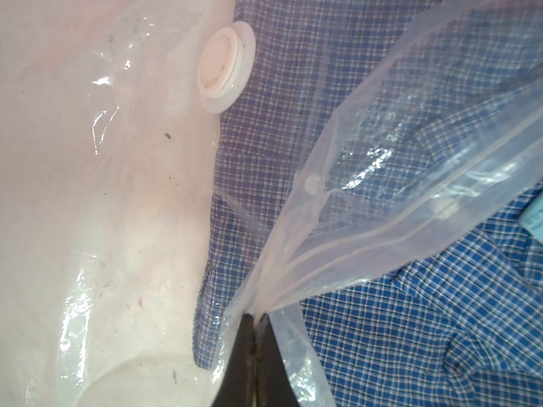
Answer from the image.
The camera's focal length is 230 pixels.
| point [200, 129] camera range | 0.171 m |
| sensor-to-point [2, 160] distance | 0.187 m |
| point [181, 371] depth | 0.182 m |
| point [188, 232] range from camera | 0.176 m |
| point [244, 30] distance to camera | 0.160 m |
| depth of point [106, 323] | 0.184 m |
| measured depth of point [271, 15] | 0.155 m |
